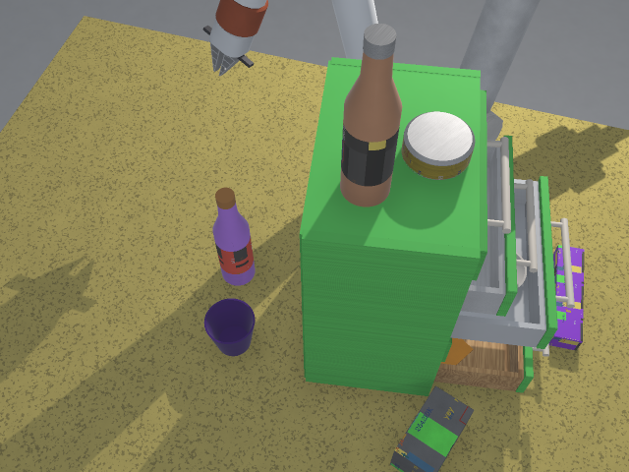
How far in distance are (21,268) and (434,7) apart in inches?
83.62

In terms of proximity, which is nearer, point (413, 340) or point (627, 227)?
point (413, 340)

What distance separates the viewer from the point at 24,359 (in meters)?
1.183

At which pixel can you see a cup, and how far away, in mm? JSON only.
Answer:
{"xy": [230, 325], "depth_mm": 1210}

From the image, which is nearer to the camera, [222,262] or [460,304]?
[460,304]

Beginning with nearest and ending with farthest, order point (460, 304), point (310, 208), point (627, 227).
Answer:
point (310, 208)
point (460, 304)
point (627, 227)

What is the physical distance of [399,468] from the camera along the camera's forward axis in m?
1.073

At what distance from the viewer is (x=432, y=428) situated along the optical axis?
1.043 meters

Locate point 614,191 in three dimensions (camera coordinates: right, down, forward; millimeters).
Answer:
(586, -87, 1374)

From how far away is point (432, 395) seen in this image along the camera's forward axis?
1070mm

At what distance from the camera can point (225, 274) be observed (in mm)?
1241

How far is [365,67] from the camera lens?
67.0cm

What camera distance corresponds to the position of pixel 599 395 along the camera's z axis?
1.147 meters

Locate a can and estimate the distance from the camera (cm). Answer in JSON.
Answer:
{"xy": [437, 146], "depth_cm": 83.0}

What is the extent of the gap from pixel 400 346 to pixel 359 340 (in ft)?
0.194

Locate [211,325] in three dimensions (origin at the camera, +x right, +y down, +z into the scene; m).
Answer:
(-0.170, 0.149, 1.164)

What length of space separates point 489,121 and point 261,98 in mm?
520

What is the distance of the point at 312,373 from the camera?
1128 mm

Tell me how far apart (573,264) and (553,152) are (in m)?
0.287
